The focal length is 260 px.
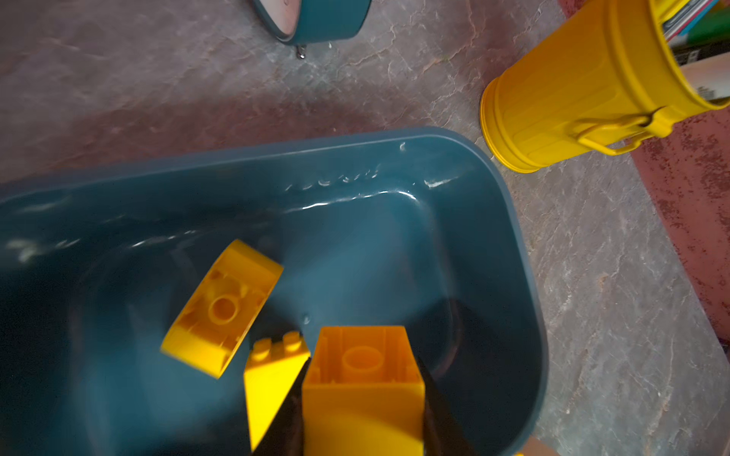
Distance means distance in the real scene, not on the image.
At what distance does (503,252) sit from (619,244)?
9.31 inches

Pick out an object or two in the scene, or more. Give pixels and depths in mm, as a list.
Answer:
- tipped yellow brick [223,308]: 131 mm
- studded yellow brick [273,368]: 126 mm

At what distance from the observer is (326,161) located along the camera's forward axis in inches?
4.97

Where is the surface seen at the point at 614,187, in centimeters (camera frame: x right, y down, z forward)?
(28.7, -4.1, 29.1)

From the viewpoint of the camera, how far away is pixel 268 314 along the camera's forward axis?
0.156 meters

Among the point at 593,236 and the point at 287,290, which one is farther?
the point at 593,236

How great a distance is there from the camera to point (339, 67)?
195 mm

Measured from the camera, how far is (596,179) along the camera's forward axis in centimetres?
28.2

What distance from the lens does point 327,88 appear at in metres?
0.190

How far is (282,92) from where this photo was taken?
0.584 ft

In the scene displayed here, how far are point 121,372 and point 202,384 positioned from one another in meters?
0.038

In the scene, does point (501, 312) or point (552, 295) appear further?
point (552, 295)

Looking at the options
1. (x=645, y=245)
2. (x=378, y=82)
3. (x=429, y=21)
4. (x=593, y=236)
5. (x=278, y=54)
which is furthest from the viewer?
(x=645, y=245)

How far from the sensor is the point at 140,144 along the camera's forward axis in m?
0.148

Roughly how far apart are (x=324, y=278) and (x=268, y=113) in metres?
0.111

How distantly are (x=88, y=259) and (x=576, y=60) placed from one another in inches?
11.54

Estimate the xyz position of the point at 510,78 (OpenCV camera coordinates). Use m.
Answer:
(0.121, -0.113, 0.210)

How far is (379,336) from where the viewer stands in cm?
8.3
